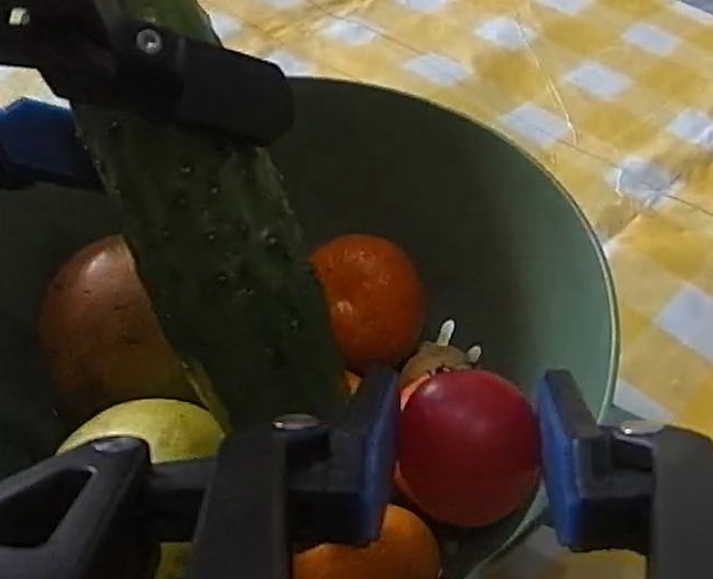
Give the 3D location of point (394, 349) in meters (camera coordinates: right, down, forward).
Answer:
(0.012, 0.020, 0.271)

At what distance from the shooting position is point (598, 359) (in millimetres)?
197

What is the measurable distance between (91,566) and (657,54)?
43.0 centimetres

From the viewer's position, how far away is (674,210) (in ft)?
1.120

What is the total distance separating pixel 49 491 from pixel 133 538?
1.1 cm

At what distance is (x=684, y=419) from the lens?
0.269 metres

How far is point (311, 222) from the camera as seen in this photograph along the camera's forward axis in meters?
0.305

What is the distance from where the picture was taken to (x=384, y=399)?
4.84 inches

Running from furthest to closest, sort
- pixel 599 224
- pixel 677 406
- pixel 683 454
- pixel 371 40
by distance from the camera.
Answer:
pixel 371 40 → pixel 599 224 → pixel 677 406 → pixel 683 454

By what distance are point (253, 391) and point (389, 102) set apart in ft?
0.409

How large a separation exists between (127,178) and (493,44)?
313mm

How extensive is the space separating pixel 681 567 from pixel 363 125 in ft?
0.749

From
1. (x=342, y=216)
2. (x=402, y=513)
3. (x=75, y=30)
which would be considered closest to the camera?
(x=75, y=30)

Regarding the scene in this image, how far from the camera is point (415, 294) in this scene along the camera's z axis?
0.274m

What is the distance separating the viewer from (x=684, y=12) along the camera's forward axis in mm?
460

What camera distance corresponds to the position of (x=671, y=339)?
29.4 cm

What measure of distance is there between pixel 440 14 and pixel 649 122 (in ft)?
0.478

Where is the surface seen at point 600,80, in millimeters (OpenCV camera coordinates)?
(127, -109, 411)

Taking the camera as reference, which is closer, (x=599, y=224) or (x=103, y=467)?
(x=103, y=467)

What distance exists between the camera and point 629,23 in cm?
44.9

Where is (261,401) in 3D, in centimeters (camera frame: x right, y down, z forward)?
(-2.2, 2.6, 18.7)

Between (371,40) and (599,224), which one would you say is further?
(371,40)

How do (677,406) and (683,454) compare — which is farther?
(677,406)
